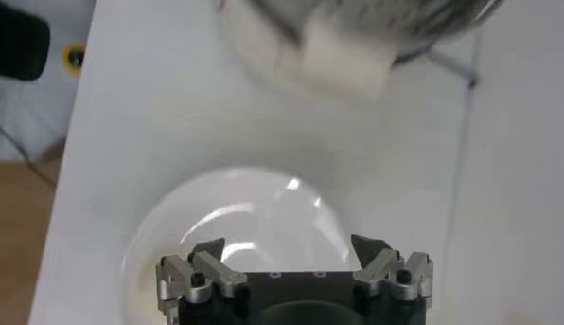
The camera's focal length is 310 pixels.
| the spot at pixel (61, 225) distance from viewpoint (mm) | 371 |
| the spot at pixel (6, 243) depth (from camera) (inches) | 40 |
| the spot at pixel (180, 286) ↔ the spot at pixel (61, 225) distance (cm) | 31 |
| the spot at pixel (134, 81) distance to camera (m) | 0.40 |
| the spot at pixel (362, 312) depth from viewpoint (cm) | 14 |
